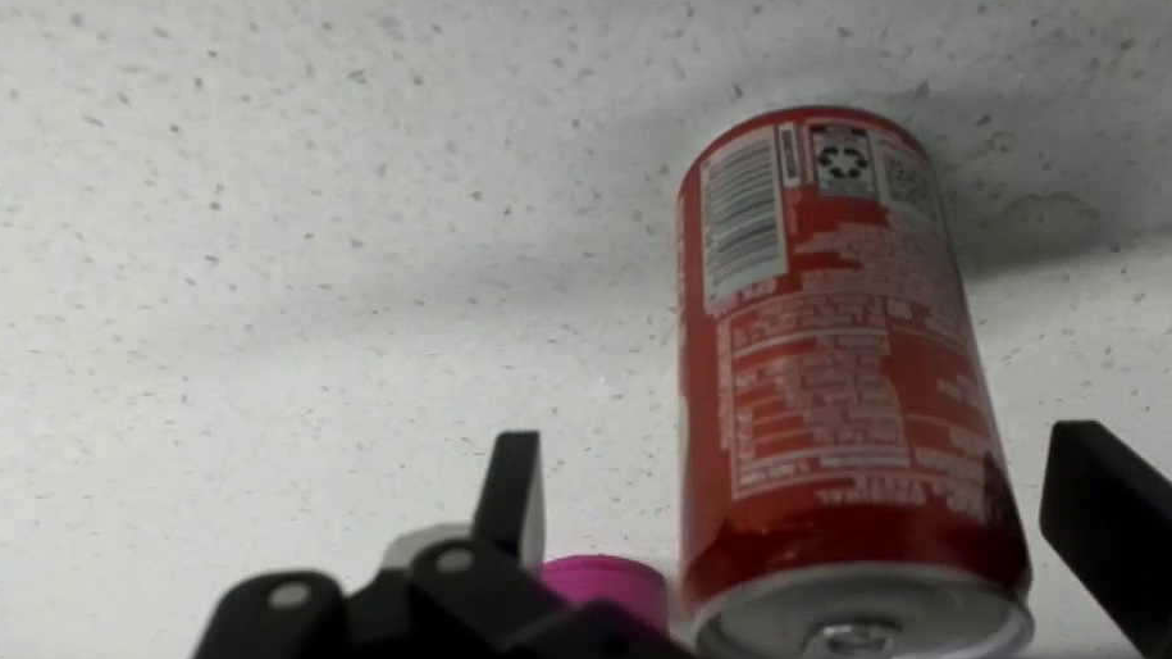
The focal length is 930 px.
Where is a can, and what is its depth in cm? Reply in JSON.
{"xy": [831, 354], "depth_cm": 15.3}
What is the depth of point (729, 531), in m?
0.145
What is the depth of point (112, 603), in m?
0.435
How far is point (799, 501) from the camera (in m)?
0.141
